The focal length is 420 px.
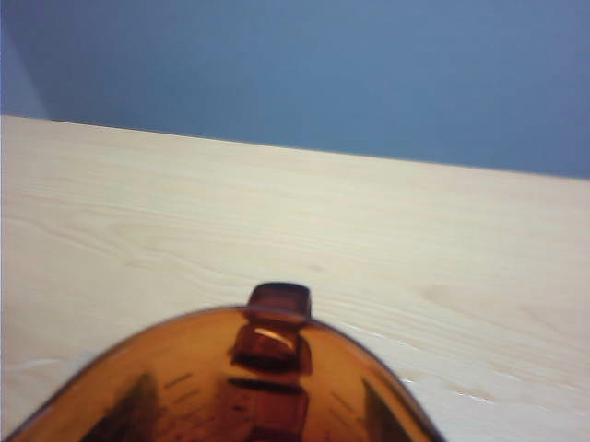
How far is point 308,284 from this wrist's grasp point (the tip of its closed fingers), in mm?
243

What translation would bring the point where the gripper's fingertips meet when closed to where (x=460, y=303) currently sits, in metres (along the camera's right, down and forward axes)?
(0.128, 0.025, 0.216)

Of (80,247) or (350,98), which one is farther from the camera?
(350,98)

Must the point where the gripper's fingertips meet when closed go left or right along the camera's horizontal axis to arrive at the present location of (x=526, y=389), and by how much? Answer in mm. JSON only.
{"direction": "right", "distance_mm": 147}

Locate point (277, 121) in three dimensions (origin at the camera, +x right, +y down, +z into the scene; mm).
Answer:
(-27, -120, 510)

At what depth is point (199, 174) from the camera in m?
0.485

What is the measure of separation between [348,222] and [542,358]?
188mm

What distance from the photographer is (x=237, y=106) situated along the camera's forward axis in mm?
518

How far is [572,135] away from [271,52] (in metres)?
0.315

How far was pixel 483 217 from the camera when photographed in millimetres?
386

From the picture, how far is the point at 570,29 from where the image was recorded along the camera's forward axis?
0.352 meters

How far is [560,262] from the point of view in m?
0.336

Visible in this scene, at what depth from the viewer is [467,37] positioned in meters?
0.383

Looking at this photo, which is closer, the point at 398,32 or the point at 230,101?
the point at 398,32

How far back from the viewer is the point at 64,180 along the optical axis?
49.7cm

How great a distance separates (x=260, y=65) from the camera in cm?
47.4

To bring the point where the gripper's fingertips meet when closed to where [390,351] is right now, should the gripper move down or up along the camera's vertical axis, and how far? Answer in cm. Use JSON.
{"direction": "down", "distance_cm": 5.2}

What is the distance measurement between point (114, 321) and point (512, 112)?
0.403m

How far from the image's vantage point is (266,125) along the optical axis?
20.50 inches

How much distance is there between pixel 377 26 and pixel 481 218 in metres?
0.207

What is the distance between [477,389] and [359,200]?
211 mm

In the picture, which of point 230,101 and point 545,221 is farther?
point 230,101

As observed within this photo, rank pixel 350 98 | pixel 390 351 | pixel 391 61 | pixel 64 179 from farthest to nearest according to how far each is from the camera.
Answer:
pixel 64 179
pixel 350 98
pixel 391 61
pixel 390 351

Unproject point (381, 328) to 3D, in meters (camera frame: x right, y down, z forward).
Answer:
(0.058, 0.078, 0.300)

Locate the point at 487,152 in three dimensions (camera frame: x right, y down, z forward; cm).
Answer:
(19.7, -7.1, 44.3)

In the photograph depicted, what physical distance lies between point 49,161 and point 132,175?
0.432 ft

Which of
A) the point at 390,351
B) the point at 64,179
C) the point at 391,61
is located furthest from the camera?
the point at 64,179
